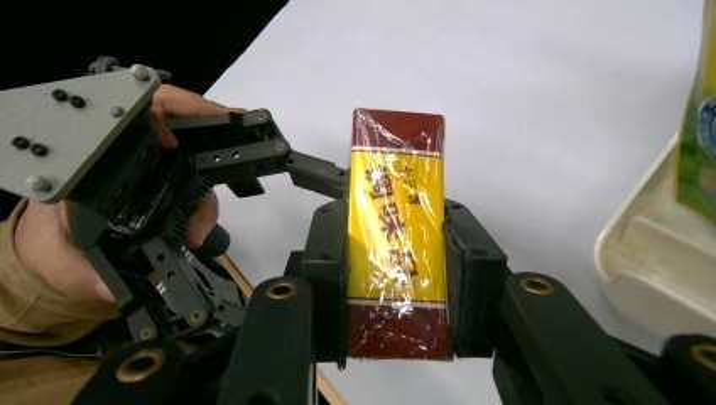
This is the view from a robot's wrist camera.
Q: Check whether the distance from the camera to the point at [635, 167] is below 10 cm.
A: no
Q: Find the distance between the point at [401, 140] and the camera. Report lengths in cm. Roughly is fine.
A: 11 cm
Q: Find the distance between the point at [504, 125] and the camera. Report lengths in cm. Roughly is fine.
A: 31 cm
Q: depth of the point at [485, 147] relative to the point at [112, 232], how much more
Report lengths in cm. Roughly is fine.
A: 13 cm
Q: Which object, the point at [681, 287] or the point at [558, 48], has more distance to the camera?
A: the point at [558, 48]
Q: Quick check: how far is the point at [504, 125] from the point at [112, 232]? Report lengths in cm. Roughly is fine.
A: 29 cm
